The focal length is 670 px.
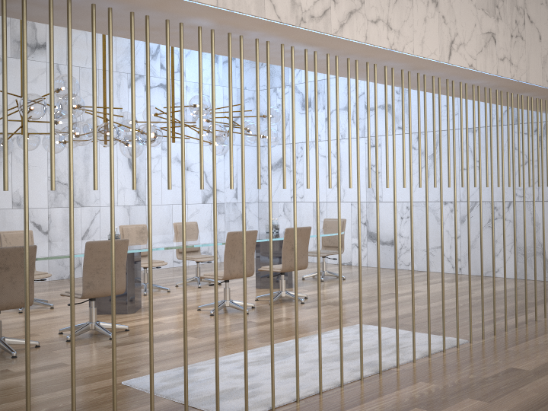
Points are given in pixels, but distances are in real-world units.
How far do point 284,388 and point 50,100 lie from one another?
2704mm

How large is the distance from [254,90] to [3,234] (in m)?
7.52

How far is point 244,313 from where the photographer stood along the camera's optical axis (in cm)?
432

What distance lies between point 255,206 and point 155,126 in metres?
7.01

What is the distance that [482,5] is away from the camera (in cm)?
600

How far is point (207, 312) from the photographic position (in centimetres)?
827

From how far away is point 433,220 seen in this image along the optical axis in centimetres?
1199

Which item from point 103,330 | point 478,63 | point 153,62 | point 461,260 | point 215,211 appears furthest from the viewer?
point 153,62

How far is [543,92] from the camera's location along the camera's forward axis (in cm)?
735

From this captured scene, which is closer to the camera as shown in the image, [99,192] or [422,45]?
[422,45]

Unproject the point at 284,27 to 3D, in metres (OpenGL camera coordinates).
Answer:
(0.07, 1.14, -4.29)

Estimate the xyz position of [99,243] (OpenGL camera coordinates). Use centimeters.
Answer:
(-174, -37, -674)

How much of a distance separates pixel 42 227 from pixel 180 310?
422 centimetres

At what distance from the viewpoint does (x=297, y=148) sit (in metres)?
14.2

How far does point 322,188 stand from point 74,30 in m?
5.62

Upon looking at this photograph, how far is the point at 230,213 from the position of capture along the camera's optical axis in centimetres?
1455

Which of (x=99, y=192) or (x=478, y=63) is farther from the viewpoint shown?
(x=99, y=192)

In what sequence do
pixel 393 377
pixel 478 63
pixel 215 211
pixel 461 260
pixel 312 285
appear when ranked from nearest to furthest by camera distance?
pixel 215 211 < pixel 393 377 < pixel 478 63 < pixel 312 285 < pixel 461 260

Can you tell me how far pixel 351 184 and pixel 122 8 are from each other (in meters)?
2.15

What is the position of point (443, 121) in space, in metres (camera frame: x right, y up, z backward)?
(2.97, 1.48, -11.79)

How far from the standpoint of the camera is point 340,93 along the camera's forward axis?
527 inches

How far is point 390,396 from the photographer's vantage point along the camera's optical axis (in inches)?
188

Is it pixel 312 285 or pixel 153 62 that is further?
pixel 153 62
